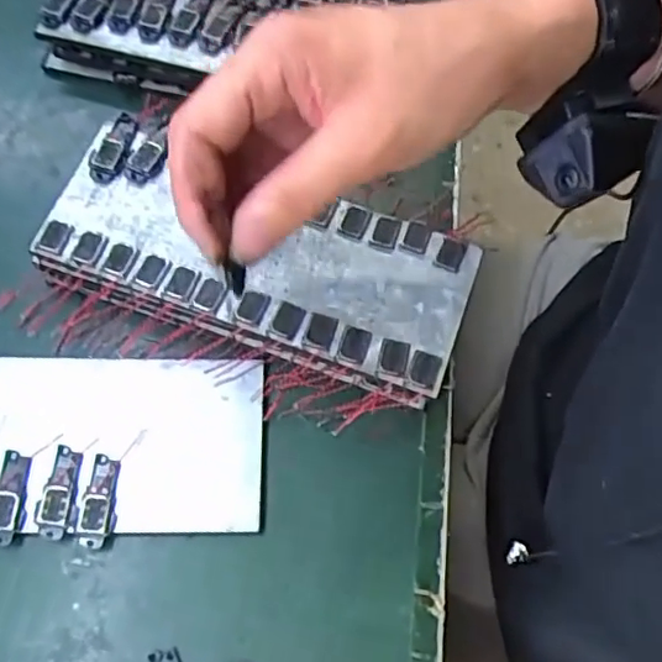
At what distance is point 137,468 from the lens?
321 mm

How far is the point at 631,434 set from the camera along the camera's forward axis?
23.2 centimetres

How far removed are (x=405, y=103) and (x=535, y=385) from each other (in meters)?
0.23

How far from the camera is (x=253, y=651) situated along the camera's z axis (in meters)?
0.30

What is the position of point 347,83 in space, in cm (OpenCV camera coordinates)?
(0.5, -7.9, 22.3)

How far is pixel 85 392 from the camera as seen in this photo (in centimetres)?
33.1

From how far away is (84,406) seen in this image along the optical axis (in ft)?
1.08

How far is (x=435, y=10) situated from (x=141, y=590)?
0.26m

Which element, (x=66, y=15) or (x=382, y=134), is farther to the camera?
(x=66, y=15)

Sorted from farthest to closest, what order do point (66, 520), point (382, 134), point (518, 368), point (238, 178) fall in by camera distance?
point (518, 368) → point (66, 520) → point (238, 178) → point (382, 134)

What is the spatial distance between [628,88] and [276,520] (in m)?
0.24

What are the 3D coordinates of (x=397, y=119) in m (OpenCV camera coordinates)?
(0.021, -0.068, 0.226)

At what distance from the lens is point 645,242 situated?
239 millimetres

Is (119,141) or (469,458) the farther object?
(469,458)

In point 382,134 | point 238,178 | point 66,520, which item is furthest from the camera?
point 66,520

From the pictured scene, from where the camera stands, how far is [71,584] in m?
0.31

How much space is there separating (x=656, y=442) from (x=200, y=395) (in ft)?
0.66

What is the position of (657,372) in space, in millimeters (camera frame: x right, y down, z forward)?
(103, 13, 222)

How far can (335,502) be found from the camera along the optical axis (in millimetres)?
326

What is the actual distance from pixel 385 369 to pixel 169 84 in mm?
210

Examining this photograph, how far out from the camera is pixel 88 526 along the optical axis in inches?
12.06

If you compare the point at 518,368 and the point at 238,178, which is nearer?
the point at 238,178

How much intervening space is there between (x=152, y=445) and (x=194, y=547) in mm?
50
